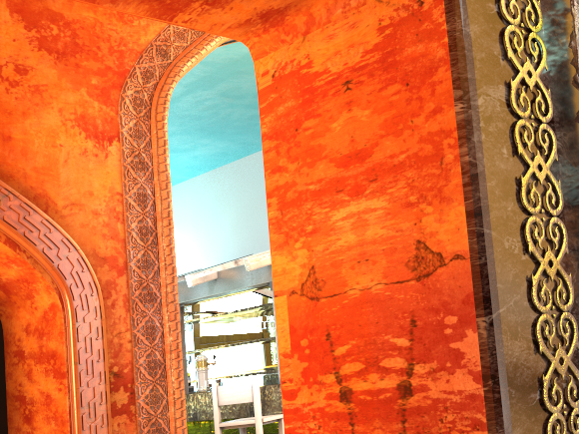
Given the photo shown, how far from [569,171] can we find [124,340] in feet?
10.6

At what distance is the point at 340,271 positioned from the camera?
126 inches

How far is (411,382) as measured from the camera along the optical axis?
2882mm

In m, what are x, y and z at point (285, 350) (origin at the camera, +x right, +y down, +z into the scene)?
(-0.01, 0.53, 3.45)

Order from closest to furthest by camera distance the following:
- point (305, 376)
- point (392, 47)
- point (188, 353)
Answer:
point (392, 47) < point (305, 376) < point (188, 353)

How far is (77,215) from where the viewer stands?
17.8 feet

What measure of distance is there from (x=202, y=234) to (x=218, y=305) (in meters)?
1.17

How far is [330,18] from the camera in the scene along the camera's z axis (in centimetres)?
330

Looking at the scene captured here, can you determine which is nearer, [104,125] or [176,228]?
[104,125]

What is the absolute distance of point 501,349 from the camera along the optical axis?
8.64 ft

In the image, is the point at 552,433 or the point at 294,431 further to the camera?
the point at 294,431

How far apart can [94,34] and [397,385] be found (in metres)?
3.59

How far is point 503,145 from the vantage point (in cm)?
283

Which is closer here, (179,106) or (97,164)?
(97,164)

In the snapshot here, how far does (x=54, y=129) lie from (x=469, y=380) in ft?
11.5

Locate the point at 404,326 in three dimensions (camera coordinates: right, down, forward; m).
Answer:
(0.40, 0.38, 2.92)

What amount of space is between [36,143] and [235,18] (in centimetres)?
226

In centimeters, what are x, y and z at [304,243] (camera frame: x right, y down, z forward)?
(6, 11, 338)

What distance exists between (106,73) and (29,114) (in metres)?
0.56

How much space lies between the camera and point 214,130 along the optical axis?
1116 cm

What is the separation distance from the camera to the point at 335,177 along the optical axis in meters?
3.25

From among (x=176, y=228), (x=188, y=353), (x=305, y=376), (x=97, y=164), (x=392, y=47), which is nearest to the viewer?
(x=392, y=47)

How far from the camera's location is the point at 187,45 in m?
6.07
